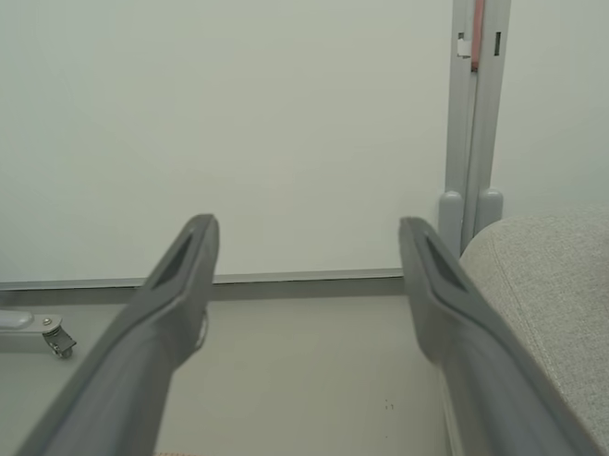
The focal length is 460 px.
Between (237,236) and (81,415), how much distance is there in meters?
0.805

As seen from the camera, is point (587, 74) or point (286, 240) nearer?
point (587, 74)

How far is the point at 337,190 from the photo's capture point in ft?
2.639

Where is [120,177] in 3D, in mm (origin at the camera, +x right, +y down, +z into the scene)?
(-334, -91, 815)

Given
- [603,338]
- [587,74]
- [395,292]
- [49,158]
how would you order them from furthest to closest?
[395,292] → [49,158] → [587,74] → [603,338]

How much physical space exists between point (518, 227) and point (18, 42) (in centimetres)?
79.2

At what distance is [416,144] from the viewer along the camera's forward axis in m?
0.755

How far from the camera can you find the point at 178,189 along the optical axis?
0.821 metres

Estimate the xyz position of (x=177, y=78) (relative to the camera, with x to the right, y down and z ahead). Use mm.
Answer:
(-206, -246, 721)

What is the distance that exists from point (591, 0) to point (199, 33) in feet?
1.921

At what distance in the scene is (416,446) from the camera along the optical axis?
0.647 meters

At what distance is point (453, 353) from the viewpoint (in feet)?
0.260

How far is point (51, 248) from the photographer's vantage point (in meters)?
0.903

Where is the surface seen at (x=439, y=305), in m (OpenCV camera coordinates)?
(0.025, 0.014, 0.084)

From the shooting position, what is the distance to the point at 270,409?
72.3 centimetres

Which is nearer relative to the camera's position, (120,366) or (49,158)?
(120,366)

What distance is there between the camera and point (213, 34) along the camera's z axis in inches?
26.93

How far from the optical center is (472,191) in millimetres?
790

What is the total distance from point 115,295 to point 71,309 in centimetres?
10.0

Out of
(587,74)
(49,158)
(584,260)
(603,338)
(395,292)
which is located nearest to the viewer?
(603,338)

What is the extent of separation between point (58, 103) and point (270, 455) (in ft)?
2.157

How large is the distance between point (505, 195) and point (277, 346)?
48.3 centimetres
